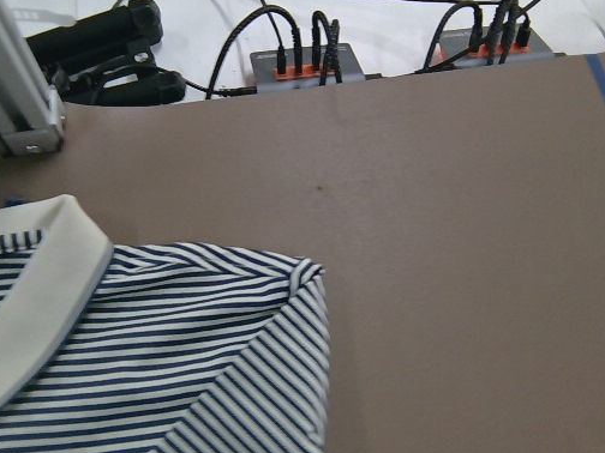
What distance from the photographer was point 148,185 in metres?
0.35

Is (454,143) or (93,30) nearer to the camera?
(454,143)

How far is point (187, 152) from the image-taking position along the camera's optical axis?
35.8 cm

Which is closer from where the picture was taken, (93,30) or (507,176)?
(507,176)

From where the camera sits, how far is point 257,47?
526 millimetres

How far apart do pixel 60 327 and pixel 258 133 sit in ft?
0.56

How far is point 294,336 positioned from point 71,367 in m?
0.12

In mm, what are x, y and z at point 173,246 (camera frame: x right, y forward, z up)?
(-76, 322, -12)

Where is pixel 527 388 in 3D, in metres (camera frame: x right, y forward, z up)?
(0.125, 0.310, -0.090)

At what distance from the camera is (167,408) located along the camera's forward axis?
0.29m

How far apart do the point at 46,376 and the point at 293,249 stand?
15.5 cm

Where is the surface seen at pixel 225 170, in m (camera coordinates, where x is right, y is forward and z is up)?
(-0.050, 0.355, 0.036)

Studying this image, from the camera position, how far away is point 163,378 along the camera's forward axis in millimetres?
297

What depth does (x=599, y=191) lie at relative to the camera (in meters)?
0.37

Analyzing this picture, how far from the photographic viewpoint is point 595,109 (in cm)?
39.5

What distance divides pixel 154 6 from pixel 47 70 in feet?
0.33

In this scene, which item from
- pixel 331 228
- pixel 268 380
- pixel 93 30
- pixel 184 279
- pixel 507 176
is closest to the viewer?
pixel 268 380

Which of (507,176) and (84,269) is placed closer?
(84,269)

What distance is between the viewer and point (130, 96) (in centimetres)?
44.5

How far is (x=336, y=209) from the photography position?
1.146 ft

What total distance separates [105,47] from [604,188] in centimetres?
38.9

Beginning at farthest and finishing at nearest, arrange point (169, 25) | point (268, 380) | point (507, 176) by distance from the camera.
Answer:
point (169, 25), point (507, 176), point (268, 380)

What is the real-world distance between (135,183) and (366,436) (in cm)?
20.4
